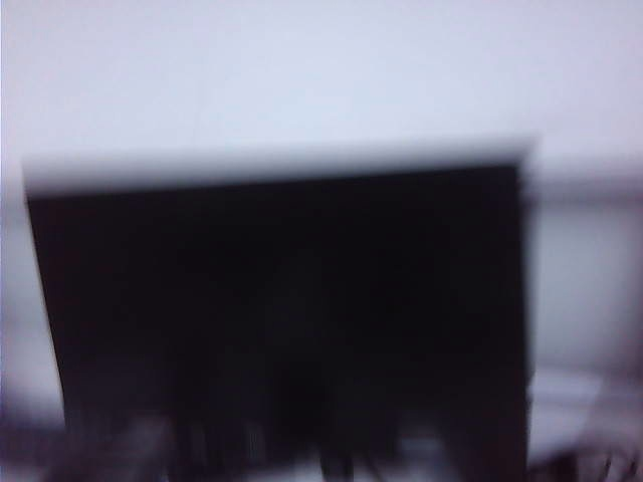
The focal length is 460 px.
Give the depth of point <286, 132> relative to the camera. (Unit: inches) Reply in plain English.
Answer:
It's roughly 21.1 inches from the lens.
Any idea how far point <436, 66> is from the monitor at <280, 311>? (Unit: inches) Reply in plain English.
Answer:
It comes to 11.8 inches.
